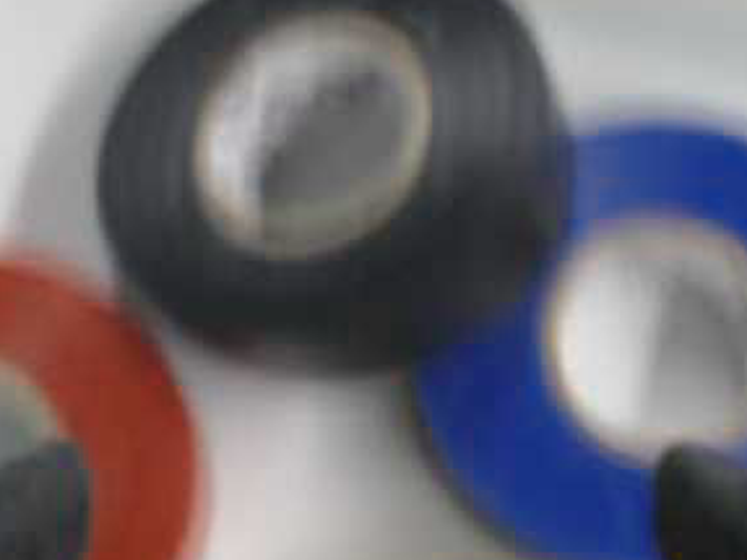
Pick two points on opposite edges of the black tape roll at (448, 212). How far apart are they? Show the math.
True span ~ 6.8 cm
Edges: (102, 156), (566, 156)
Span in pixels = 566 - 102 = 464 px
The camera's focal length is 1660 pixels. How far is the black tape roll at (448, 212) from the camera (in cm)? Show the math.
Depth = focal length * true span / span in pixels = 1660 * 6.8 / 464 = 24.3 cm
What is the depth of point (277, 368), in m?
0.237
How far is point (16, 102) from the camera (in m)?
0.270
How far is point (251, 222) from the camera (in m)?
0.237
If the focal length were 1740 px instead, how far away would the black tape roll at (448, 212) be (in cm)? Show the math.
Depth = focal length * true span / span in pixels = 1740 * 6.8 / 464 = 25.5 cm
